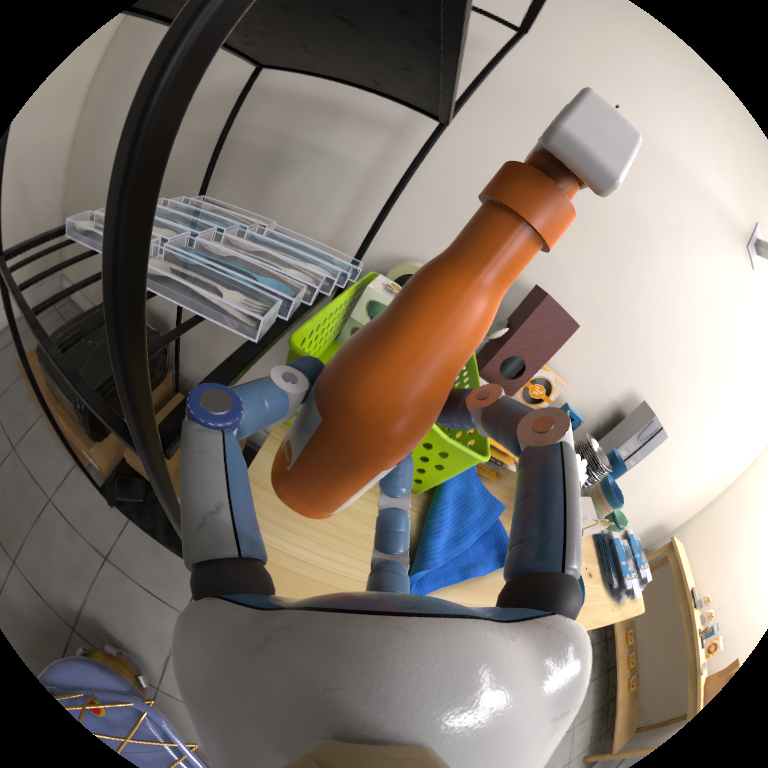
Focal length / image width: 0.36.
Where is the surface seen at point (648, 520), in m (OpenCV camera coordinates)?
(1.692, 0.873, 1.008)

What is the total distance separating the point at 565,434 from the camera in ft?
0.212

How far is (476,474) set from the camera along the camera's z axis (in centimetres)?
33.7

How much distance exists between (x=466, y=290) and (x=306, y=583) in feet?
0.732

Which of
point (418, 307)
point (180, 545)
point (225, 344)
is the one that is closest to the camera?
point (418, 307)

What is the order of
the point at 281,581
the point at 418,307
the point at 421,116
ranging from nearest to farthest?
the point at 418,307 < the point at 281,581 < the point at 421,116

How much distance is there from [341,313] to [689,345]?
102.6 cm

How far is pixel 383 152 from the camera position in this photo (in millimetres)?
421

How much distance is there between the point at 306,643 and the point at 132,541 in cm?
100.7

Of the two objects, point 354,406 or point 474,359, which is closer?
point 354,406

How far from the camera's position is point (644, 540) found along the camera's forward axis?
1.175 metres

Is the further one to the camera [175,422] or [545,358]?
[545,358]

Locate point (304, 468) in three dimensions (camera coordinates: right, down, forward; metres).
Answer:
(-0.033, 0.035, 0.107)

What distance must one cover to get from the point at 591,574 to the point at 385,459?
0.569 m

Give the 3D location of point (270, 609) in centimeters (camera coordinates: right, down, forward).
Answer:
(-1.7, 3.4, 2.9)

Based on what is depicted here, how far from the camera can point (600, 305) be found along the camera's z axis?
0.507m

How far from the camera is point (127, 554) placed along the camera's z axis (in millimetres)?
449

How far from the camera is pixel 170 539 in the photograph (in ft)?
1.662

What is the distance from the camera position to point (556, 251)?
0.470 m

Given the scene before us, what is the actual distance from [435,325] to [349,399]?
1.42 inches

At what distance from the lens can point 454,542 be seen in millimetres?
253

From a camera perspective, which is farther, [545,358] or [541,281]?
[541,281]

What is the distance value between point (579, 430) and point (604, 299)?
434 mm
